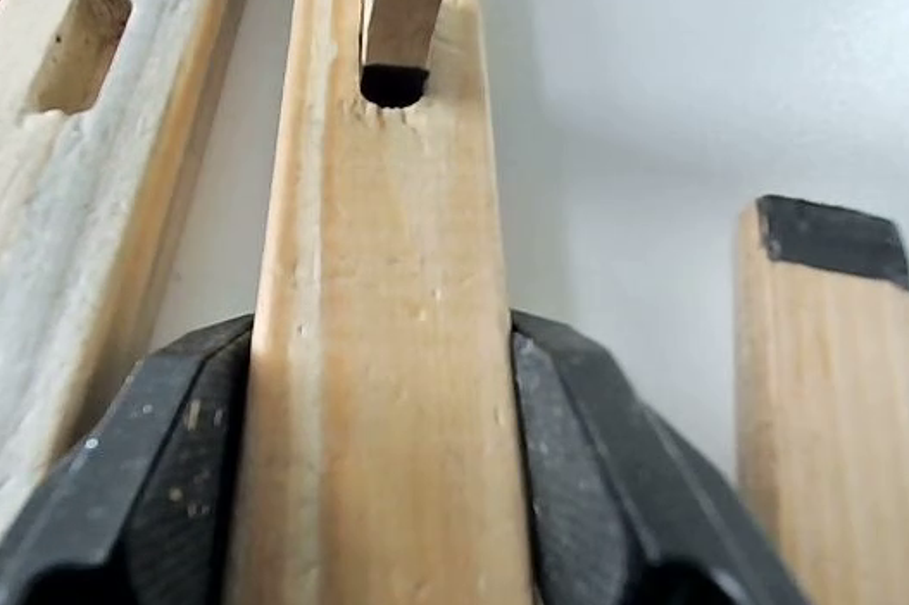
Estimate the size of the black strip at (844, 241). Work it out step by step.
True size ~ 2.7 cm
Endpoints: (761, 224), (905, 254)
Apparent size = sqrt((905 - 761)**2 + (254 - 224)**2) = 147 px
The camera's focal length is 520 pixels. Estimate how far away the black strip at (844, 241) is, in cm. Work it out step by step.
Depth = focal length * true size / apparent size = 520 * 2.7 / 147 = 9.6 cm
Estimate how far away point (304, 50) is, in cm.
10.0
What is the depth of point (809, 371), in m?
0.089
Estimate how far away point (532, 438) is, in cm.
7.1
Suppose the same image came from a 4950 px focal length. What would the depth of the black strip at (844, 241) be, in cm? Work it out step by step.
Depth = focal length * true size / apparent size = 4950 * 2.7 / 147 = 90.9 cm
